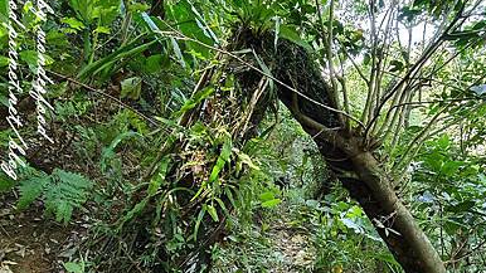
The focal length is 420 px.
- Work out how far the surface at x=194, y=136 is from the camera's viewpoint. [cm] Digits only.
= 225.2
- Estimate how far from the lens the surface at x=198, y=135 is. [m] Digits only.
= 2.255
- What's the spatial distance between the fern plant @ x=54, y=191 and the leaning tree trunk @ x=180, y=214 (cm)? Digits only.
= 74.2
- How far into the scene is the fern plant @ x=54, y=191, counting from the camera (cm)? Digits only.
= 237.0
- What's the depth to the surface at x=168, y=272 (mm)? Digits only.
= 2310
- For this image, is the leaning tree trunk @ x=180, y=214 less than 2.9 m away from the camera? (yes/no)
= yes
